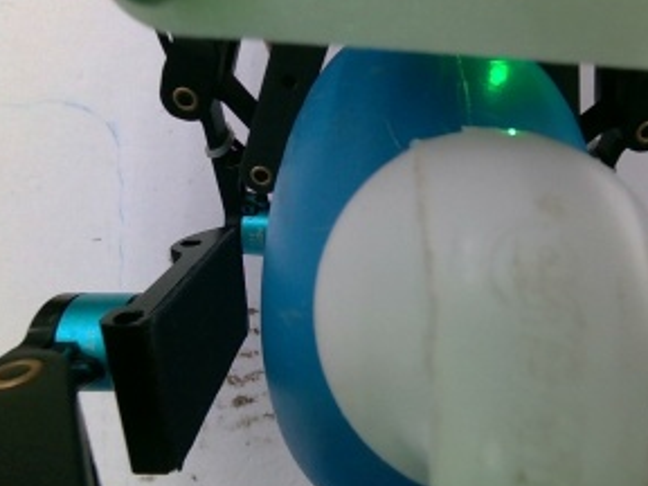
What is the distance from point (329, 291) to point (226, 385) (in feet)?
0.69

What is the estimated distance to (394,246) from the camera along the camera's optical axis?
60 mm

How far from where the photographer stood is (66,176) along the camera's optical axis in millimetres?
282

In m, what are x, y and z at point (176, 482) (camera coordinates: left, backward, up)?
(0.075, -0.260, -0.124)

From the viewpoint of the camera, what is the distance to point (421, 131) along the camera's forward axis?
0.08 meters

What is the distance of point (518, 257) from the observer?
0.05 meters

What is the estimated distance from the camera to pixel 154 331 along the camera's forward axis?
2.88 inches

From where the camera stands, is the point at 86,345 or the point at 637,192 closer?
the point at 86,345

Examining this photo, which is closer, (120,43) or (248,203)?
(248,203)

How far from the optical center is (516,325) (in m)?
0.05

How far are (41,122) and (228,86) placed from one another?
192 mm

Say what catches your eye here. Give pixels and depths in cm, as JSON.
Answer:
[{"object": "white cap", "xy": [493, 313], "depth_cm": 5.1}]

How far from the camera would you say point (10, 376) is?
2.81 inches

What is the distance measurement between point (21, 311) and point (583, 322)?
0.29 meters

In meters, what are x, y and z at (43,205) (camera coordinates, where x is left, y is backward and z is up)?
(0.149, -0.281, 0.020)

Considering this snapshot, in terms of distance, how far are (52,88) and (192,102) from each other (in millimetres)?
191

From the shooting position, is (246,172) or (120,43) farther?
(120,43)

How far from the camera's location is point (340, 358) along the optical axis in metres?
0.06
